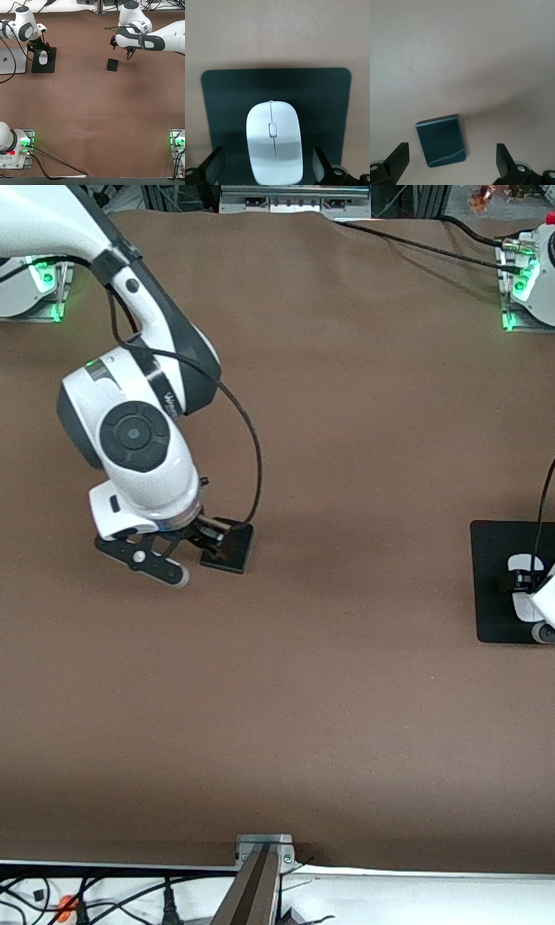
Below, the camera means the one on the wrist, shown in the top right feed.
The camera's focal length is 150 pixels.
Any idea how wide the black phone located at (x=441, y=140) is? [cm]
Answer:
Width-wise, the black phone located at (x=441, y=140) comes in at 7.3 cm.
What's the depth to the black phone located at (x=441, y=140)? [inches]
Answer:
The black phone located at (x=441, y=140) sits 10.0 in from the camera.
